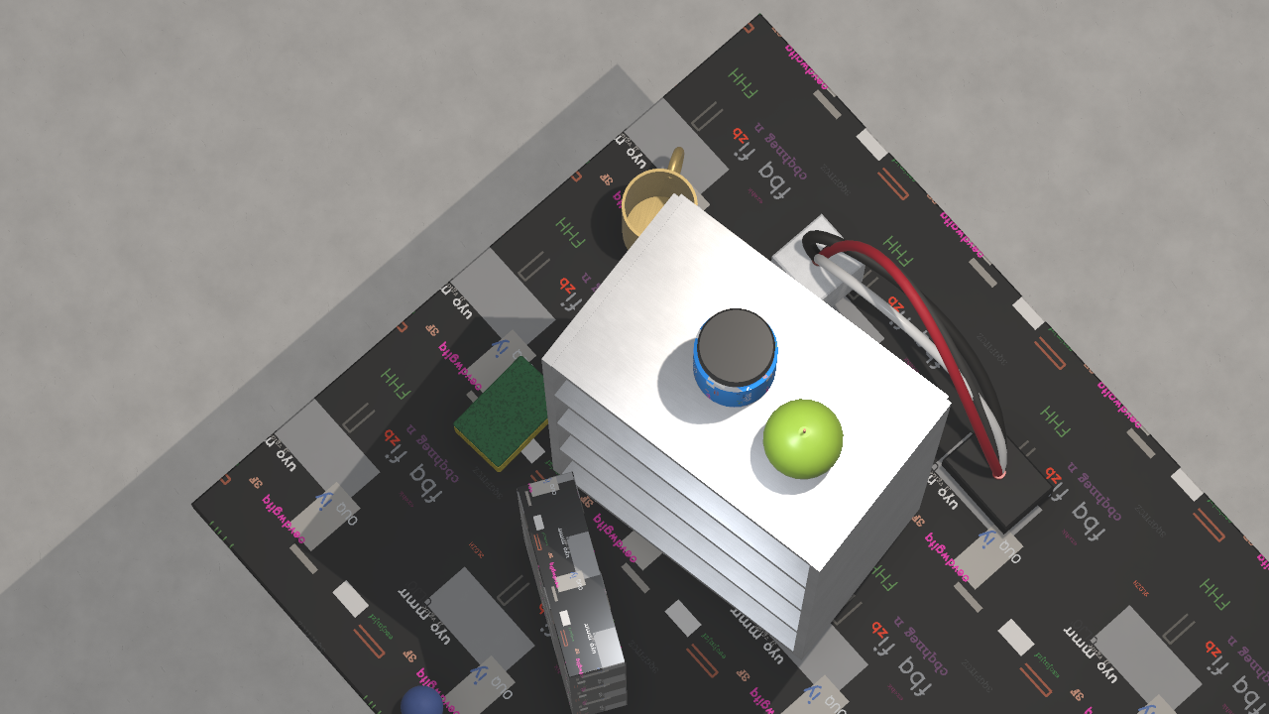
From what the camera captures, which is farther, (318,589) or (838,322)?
(318,589)

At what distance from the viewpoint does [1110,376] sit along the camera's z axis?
5.945 meters

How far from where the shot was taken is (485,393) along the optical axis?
504.5 cm

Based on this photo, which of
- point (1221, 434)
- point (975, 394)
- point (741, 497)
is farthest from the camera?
point (1221, 434)

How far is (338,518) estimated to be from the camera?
5.057 meters

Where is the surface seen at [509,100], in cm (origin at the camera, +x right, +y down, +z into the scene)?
(-15.1, -30.9, 601.6)

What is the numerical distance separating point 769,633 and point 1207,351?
1.116m

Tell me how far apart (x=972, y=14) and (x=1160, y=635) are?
1.228m

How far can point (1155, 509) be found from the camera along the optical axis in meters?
5.056

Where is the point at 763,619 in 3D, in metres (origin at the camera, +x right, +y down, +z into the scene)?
(0.130, 0.264, 5.023)

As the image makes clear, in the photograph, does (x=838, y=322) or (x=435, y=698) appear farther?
(x=435, y=698)

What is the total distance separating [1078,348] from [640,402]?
60.21 inches

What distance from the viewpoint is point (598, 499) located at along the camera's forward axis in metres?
5.048

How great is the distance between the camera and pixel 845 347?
14.846ft

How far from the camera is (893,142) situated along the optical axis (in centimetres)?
600.4

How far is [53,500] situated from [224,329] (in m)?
0.287

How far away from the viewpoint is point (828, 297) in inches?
197.97
